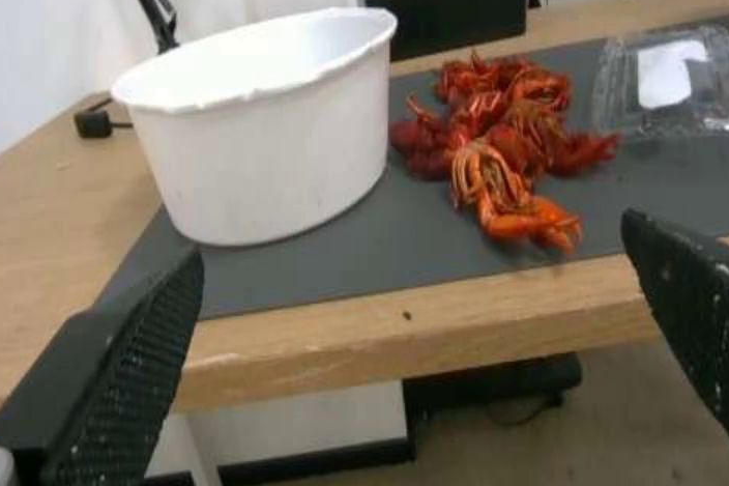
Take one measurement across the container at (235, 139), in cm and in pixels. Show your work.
True span ~ 17.7 cm
Edge pixels: (151, 168), (387, 89)
Span in the image = sqrt((387 - 151)**2 + (168 - 89)**2) = 249 px
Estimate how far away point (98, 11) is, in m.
0.850
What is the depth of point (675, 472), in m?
1.041
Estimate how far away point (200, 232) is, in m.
0.366
